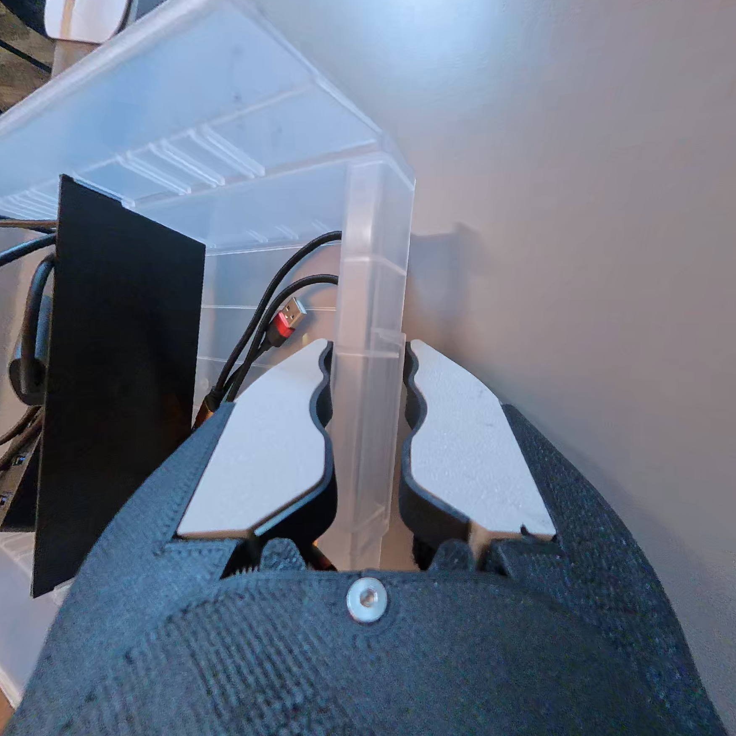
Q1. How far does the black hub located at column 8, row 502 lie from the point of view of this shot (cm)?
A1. 17.5 centimeters

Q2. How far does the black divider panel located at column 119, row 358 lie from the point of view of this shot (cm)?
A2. 17.1 centimeters

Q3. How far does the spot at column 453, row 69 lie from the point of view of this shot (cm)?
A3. 14.9 centimeters

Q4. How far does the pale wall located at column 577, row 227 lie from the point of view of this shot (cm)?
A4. 12.7 centimeters

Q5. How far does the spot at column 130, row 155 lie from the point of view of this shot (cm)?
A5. 13.0 centimeters

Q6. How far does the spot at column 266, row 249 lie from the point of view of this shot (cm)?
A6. 19.5 centimeters

